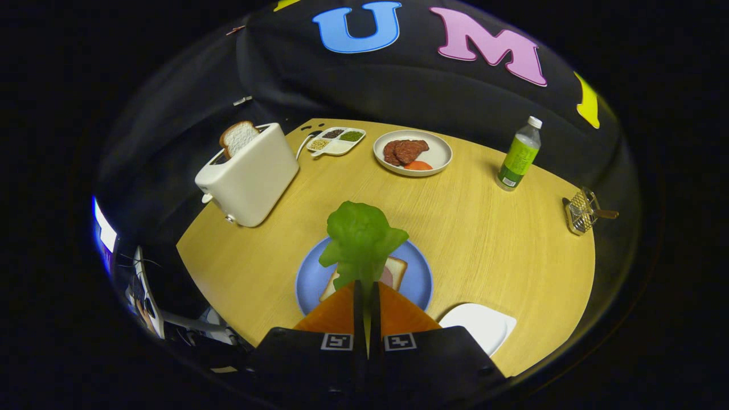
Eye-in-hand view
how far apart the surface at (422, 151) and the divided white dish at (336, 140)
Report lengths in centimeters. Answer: About 24 cm
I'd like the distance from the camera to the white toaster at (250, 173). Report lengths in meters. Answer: About 0.29 m
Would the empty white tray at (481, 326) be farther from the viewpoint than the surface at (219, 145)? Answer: No
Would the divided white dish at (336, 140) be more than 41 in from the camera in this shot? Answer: No
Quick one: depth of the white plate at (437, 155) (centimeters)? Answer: About 44 cm
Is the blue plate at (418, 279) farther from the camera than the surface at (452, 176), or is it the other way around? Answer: The surface at (452, 176)
